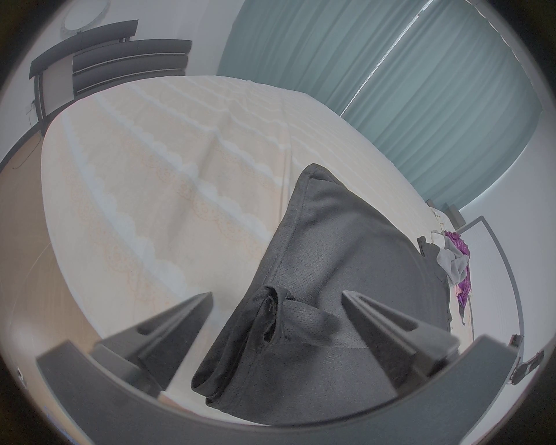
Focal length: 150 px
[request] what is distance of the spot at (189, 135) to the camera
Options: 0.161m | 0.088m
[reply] 0.161m
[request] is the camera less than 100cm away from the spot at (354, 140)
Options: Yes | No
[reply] Yes
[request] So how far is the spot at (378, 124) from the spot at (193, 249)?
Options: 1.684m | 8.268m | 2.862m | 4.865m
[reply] 1.684m
